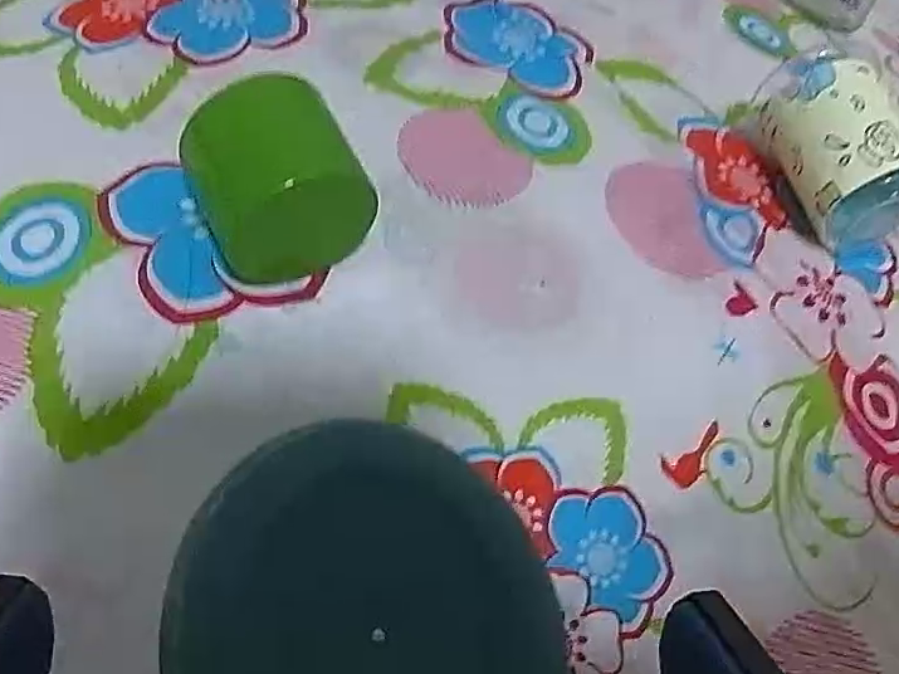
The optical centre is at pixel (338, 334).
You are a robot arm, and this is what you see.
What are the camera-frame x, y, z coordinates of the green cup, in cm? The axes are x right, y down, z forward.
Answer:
(-2.1, -5.0, 21.1)
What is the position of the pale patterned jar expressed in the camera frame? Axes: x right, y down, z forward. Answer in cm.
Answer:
(20.0, -8.8, 25.7)
